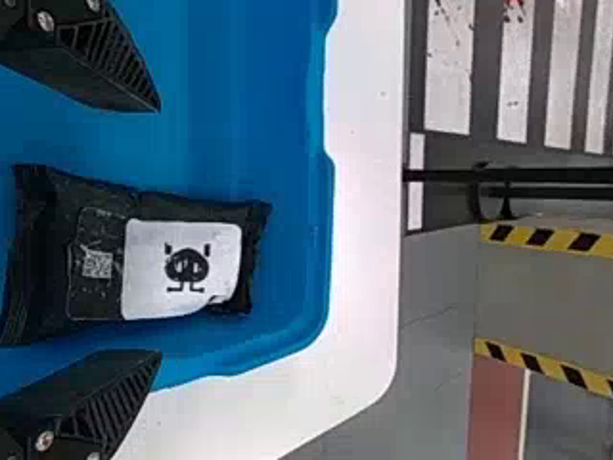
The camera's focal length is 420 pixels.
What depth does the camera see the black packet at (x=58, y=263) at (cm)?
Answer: approx. 20.2 centimeters
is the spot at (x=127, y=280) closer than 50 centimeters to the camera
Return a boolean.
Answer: true
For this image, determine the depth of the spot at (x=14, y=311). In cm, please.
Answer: approx. 20.5 centimeters
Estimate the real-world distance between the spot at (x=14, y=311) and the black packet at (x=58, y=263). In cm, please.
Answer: approx. 3.4 centimeters
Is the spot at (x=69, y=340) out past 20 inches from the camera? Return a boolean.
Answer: false
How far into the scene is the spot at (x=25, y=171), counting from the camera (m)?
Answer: approx. 0.204 meters
